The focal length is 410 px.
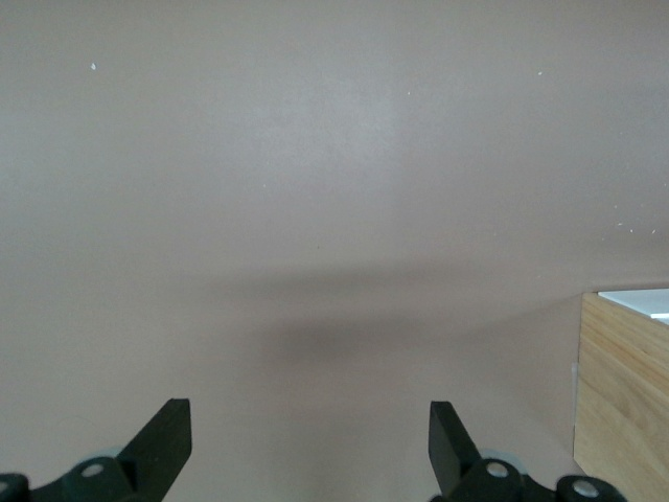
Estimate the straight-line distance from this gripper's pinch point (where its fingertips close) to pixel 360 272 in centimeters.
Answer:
38.7

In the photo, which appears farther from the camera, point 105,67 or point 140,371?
point 140,371

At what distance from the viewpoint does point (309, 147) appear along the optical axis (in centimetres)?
51.8

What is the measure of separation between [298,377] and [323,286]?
13.8cm

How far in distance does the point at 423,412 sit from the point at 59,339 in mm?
528

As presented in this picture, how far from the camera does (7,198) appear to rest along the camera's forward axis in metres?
0.530

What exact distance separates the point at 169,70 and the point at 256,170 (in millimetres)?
162

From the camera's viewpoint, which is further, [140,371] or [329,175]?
[140,371]

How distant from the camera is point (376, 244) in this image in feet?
1.772

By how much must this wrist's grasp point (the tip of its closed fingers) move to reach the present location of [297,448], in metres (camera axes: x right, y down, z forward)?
(-0.049, 0.222, 0.432)

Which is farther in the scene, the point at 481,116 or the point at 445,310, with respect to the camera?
the point at 445,310

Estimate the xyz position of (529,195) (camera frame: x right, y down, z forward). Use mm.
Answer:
(250, -79, 527)

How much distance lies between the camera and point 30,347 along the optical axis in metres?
0.567

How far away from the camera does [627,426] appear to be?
0.479m

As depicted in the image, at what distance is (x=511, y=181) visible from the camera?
0.524 metres

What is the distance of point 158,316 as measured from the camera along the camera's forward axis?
1.831 feet

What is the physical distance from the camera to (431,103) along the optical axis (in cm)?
50.7

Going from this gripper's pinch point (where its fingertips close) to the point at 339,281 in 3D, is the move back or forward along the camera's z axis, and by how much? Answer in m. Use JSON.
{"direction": "forward", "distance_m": 0.386}

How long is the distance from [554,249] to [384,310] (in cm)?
24.2

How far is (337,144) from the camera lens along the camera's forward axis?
0.517 metres

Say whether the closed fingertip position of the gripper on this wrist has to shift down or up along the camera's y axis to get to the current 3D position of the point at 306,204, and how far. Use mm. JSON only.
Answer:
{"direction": "up", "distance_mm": 129}

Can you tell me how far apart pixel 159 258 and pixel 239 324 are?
14.0cm

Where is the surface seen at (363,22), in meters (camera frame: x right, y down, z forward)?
(0.031, -0.284, 0.491)

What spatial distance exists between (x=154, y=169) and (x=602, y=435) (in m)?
0.682

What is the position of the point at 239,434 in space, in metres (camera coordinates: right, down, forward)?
(-0.144, 0.263, 0.592)
